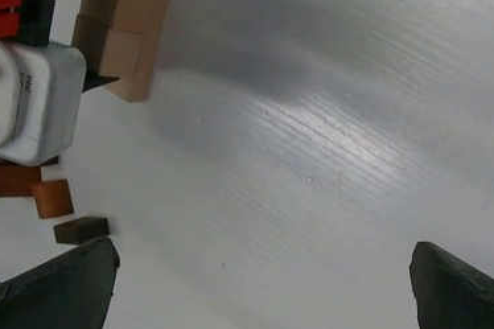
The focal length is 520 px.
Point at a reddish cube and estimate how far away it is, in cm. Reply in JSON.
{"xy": [48, 197], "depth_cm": 42.4}
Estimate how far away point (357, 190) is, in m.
0.29
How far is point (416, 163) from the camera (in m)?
0.27
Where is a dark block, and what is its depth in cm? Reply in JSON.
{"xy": [81, 227], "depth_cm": 39.2}
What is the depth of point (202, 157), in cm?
34.3
